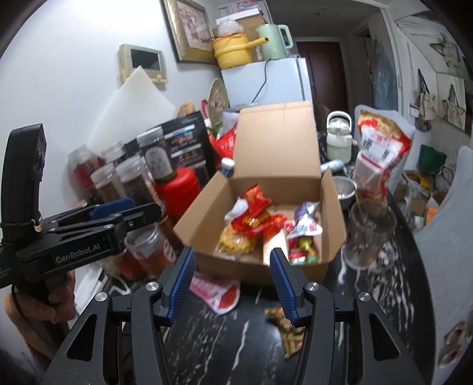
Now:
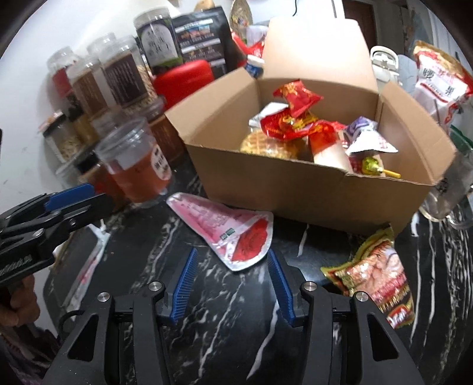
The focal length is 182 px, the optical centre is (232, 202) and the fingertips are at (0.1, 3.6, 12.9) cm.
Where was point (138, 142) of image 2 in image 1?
[155, 242]
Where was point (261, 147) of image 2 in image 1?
[232, 238]
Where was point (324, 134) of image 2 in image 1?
[273, 225]
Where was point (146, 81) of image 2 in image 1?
[153, 193]
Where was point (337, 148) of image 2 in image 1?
[281, 235]
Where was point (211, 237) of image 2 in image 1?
[205, 296]
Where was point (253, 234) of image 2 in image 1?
[229, 293]
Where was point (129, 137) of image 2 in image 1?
[149, 239]
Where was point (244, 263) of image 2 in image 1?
[225, 309]
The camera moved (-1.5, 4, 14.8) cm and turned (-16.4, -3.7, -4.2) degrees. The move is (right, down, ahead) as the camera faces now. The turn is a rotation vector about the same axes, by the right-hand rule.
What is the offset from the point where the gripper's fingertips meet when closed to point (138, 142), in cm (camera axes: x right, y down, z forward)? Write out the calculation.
In image 1: (155, 242)
Lens distortion: too large to triangulate
Depth by eye ~ 18.9 cm
Right of the camera ~ -11.3 cm
Down from the camera ~ -7.1 cm
From the fingertips = (right, down, depth) - fingertips = (-11.3, -7.1, 18.9) - (0.1, 3.6, 12.9) = (-11.4, -10.7, 6.0) cm
Between the fingers? no
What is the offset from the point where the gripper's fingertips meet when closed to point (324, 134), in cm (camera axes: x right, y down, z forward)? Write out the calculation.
In image 1: (273, 225)
Lens distortion: too large to triangulate
Depth by eye ~ 20.4 cm
Right of the camera ~ 11.9 cm
Down from the camera ~ -8.8 cm
From the fingertips = (right, down, depth) - fingertips = (11.9, -8.8, 20.4) - (0.1, 3.6, 12.9) = (11.8, -12.4, 7.5) cm
Between the fingers? no
